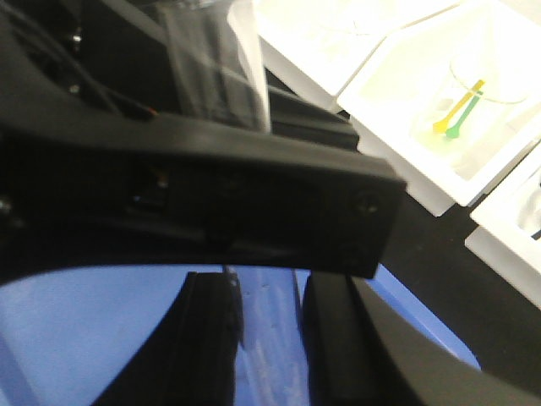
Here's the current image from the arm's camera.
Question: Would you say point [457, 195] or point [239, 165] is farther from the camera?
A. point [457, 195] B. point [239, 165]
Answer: A

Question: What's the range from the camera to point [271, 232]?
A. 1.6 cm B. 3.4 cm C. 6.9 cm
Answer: C

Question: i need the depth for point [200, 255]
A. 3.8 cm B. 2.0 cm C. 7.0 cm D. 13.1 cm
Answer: C

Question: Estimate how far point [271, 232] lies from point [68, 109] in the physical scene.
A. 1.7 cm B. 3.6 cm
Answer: B

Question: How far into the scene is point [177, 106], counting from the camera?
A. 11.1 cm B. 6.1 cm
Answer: A

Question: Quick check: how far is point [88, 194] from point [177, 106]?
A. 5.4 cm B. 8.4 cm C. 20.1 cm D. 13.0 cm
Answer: A

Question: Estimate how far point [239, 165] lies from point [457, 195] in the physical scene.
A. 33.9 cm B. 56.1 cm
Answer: A

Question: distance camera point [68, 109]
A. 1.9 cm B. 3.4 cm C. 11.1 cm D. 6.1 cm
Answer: D

